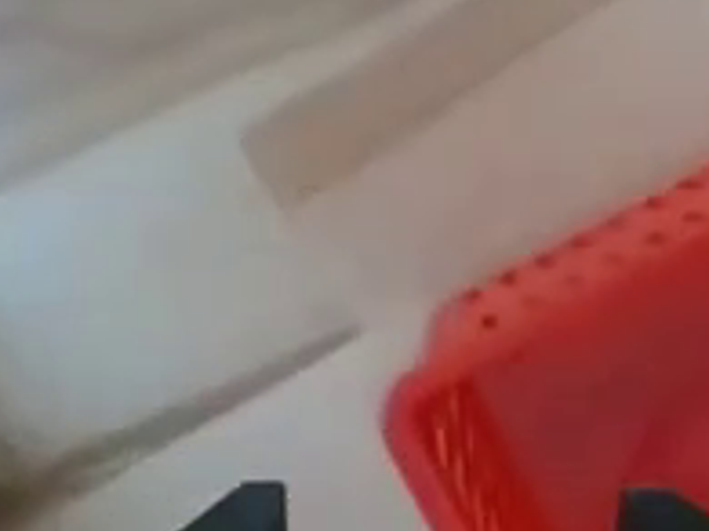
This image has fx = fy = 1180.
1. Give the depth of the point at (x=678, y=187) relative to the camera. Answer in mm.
225 mm
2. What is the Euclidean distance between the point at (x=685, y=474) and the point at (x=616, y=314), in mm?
40 mm
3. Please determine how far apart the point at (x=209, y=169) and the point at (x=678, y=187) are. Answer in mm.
89 mm
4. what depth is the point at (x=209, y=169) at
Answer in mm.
220 mm
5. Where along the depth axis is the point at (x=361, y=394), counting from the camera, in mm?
237 mm
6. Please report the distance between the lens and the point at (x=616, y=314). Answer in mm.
231 mm
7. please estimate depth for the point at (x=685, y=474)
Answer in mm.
243 mm
